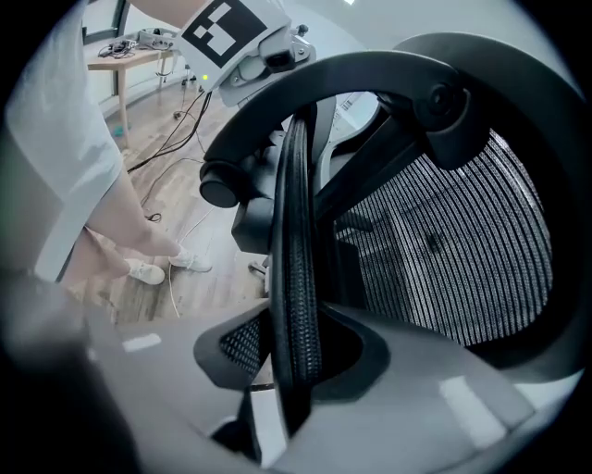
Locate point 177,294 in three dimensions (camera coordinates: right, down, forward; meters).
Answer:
(-0.710, 0.361, 0.632)

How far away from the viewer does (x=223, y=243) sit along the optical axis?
36.46 inches

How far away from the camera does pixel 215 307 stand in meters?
0.734

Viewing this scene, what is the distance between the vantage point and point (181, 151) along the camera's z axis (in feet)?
3.104

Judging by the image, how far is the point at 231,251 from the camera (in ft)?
3.080

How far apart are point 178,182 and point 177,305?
0.880 meters

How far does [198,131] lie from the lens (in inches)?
43.89

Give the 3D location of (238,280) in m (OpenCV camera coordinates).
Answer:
(-0.408, 0.325, 0.888)

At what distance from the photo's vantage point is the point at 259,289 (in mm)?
947

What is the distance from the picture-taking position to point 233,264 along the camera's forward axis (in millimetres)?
912

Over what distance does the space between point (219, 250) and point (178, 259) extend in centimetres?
28.0

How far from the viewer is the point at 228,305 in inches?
30.83

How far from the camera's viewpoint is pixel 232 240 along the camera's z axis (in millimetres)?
974

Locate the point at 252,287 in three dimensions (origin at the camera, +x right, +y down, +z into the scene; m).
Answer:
(-0.316, 0.381, 0.927)
